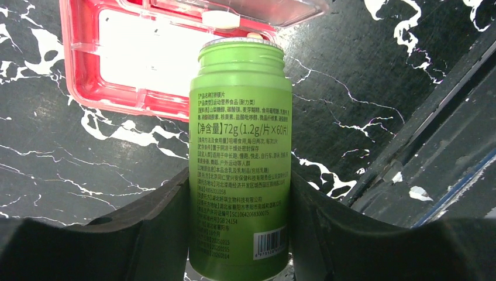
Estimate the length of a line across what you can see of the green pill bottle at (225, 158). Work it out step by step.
Real span ~ 4.4 cm
Endpoints: (189, 158), (290, 159)
Apparent span = sqrt((290 - 189)**2 + (159 - 158)**2) = 101 px
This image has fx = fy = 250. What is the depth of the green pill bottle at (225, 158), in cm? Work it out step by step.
Depth = focal length * real span / apparent span = 250 * 4.4 / 101 = 10.9 cm
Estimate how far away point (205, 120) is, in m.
0.104
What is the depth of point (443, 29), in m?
0.162
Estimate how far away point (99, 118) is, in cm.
17.2
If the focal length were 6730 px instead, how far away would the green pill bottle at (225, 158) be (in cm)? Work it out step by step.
Depth = focal length * real span / apparent span = 6730 * 4.4 / 101 = 293.2 cm
